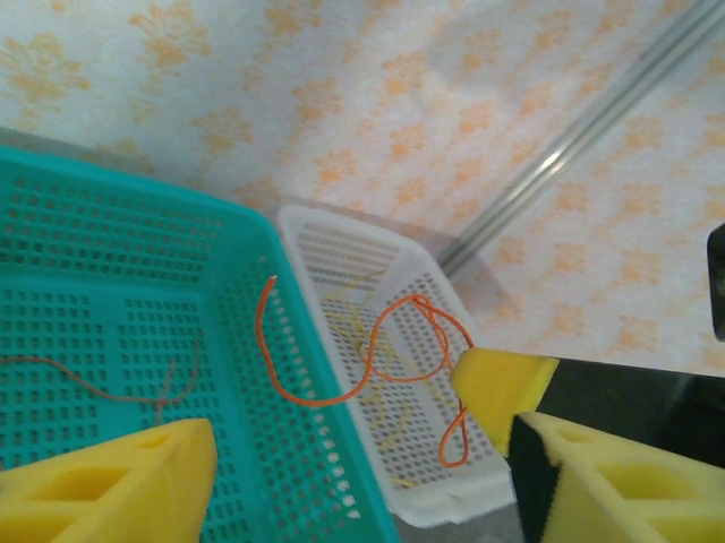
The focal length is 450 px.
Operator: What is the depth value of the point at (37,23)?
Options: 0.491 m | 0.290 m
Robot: 0.290 m
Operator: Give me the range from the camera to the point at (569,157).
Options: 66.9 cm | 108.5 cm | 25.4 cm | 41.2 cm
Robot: 66.9 cm
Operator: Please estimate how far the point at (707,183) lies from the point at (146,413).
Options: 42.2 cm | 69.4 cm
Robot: 69.4 cm
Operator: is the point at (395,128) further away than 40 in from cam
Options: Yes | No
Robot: No
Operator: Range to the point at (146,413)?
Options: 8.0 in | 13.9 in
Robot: 13.9 in
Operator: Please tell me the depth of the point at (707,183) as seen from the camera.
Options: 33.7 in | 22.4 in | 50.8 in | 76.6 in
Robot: 22.4 in
